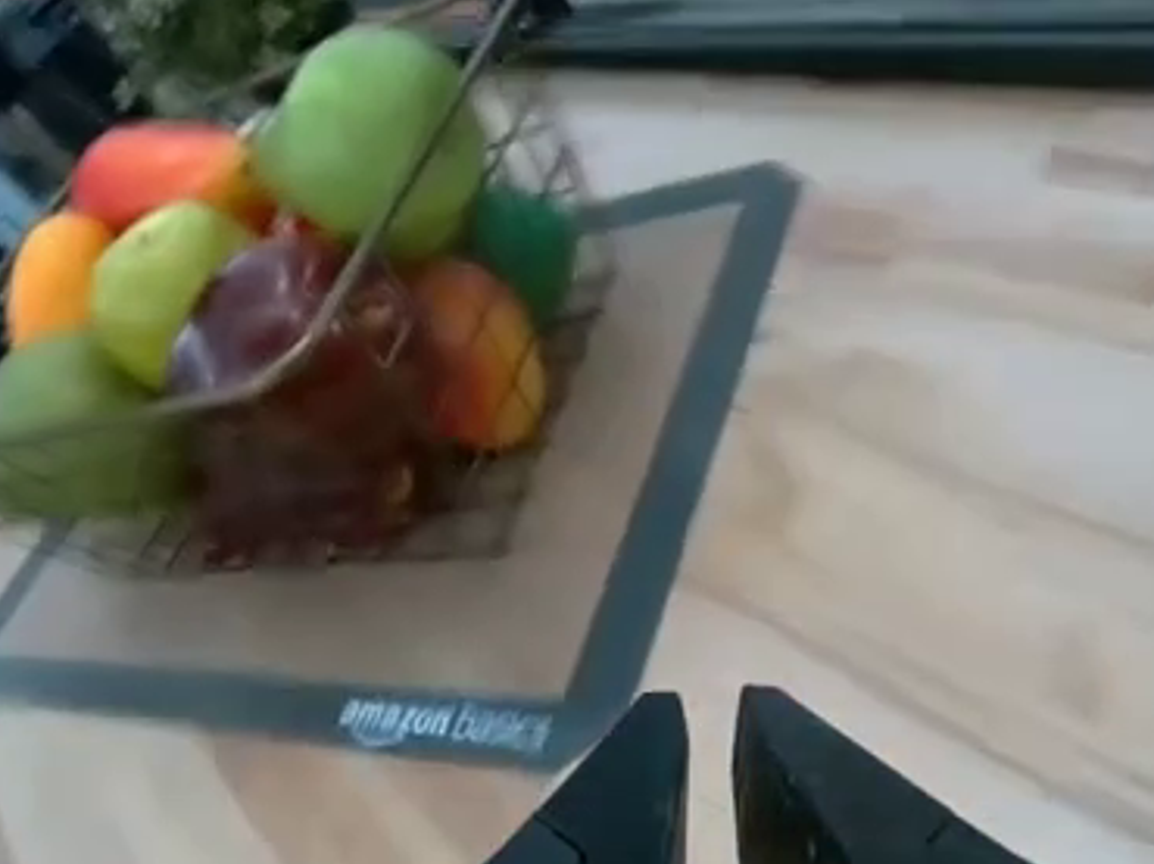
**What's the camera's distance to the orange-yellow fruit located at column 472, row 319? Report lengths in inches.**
about 14.3 inches

